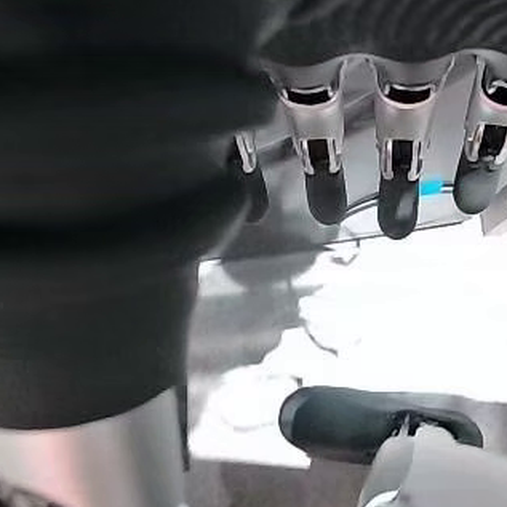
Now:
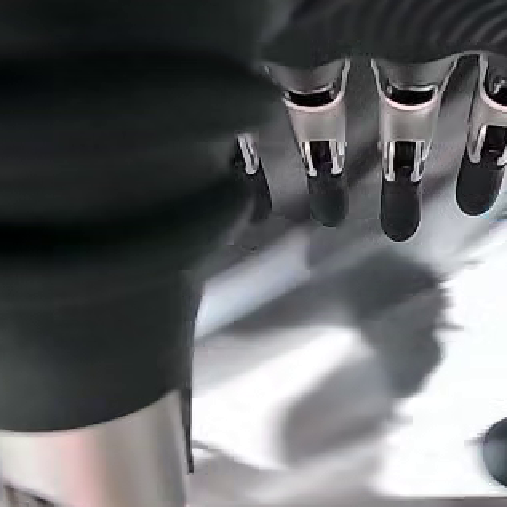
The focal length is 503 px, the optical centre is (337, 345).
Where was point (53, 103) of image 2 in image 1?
on the gripper
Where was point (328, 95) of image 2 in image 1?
on the gripper
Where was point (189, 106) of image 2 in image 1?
on the gripper
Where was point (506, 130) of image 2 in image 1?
on the gripper
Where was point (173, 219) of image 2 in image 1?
on the gripper
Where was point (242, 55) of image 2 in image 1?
on the gripper
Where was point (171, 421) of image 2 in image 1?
on the gripper
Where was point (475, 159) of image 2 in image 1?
on the gripper
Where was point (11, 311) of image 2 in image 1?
on the gripper
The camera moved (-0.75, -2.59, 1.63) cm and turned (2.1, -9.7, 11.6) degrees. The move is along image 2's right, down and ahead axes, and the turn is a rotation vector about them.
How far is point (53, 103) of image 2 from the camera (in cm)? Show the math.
Same point in image 1: it moves with the camera, so can't triangulate
Depth by eye: about 4.4 cm
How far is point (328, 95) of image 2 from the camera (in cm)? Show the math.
Same point in image 1: it moves with the camera, so can't triangulate
Depth by eye: about 14.0 cm
